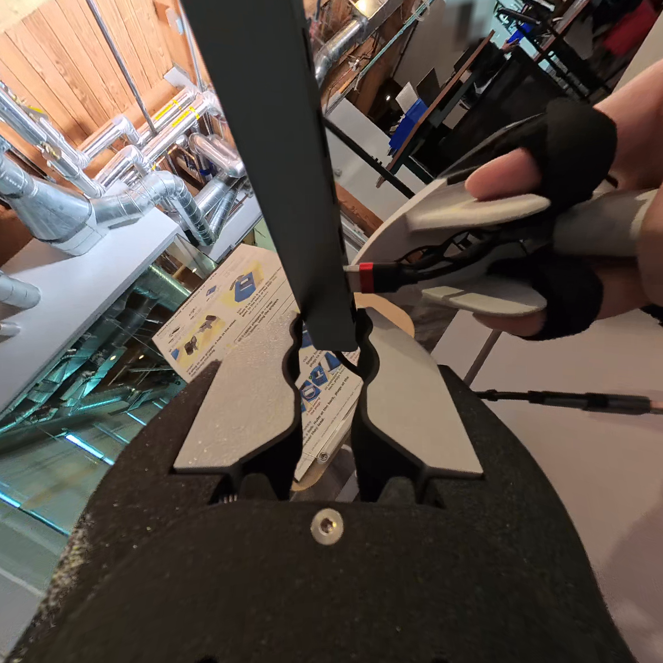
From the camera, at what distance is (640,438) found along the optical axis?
0.240m

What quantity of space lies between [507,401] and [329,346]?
0.352 meters

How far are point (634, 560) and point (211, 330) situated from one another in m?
0.555

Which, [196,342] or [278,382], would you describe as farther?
[196,342]

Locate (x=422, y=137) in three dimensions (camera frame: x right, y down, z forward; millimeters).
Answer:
(720, -1530, 2191)

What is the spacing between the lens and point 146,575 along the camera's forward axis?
0.043 m

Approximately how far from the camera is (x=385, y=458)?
0.068 m

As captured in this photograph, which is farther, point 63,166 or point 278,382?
point 63,166

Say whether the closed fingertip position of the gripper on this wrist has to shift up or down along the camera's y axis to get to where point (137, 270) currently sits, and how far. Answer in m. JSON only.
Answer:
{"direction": "up", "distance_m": 0.543}

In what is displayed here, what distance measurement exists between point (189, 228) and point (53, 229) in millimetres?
1177

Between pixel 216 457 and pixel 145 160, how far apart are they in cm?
308.3

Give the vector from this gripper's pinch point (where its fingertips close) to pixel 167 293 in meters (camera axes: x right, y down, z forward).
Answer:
(-2.482, -0.571, 4.081)

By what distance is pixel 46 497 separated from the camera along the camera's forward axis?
3290 millimetres

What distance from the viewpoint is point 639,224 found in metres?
0.093

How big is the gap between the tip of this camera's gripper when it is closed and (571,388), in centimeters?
33.6

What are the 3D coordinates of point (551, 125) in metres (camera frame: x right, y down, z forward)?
(0.071, -0.066, 0.089)

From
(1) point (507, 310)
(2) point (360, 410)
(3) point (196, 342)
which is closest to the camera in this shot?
(2) point (360, 410)

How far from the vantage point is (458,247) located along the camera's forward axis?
0.145 m

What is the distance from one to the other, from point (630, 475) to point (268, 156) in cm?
34.8

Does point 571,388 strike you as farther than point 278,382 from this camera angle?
Yes

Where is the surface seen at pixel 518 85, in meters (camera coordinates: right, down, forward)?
(0.794, -1.044, 1.179)

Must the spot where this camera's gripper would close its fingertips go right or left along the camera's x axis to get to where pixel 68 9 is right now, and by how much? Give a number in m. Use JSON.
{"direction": "left", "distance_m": 1.743}

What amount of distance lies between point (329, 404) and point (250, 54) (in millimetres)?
415

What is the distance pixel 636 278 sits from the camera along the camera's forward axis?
4.14 inches

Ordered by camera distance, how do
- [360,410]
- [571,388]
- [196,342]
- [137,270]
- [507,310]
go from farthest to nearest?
[137,270] > [196,342] > [571,388] > [507,310] > [360,410]

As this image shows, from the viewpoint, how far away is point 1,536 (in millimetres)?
2277

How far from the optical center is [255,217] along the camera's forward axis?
4087 mm
